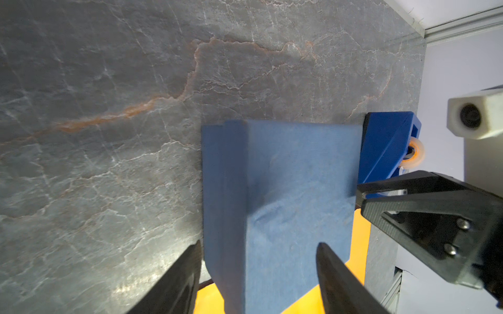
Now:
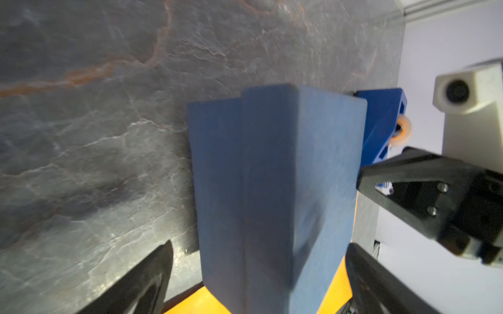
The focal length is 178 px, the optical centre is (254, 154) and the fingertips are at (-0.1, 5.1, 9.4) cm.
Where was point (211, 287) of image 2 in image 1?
[218, 283]
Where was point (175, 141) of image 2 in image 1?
[195, 157]
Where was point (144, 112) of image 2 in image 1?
[174, 135]
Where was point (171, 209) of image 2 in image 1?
[188, 212]
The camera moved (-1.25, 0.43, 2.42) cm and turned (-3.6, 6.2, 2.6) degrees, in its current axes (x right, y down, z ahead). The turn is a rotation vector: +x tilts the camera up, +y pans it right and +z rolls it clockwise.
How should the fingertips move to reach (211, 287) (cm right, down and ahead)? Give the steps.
Same point in image 1: (218, 283)
Lens distortion: small, but non-square pixels can throw off triangulation
Depth by eye ~ 13.6 cm
Right of the camera ~ -3.3 cm
Down from the camera ~ 9.5 cm
Offset = (right, down, depth) - fingertips = (-3.3, 9.5, 13.6) - (-0.1, 5.1, 9.4) = (-3.2, 4.4, 4.2) cm
Is that point where the fingertips would close? no
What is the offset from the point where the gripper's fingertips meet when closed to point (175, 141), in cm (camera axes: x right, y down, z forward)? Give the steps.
Same point in image 1: (195, 157)
Lens distortion: small
Without the rotation = (195, 157) rotated by (3.6, -6.2, -2.6) degrees = (173, 149)
Parallax in y = 149 - 141 = 8 px, too small to triangulate
Depth by eye ~ 12.4 cm
Right of the camera = (x - centre x) * depth / focal length = (175 - 254) * 12.4 / 178 = -5.5 cm
Down from the camera = (y - centre y) * depth / focal length = (141 - 154) * 12.4 / 178 = -0.9 cm
Offset = (right, down, depth) - fingertips = (-5.5, -0.9, 12.4) - (-0.1, 5.1, 9.4) = (-5.4, -6.0, 3.0) cm
Is that point where the fingertips would close? no
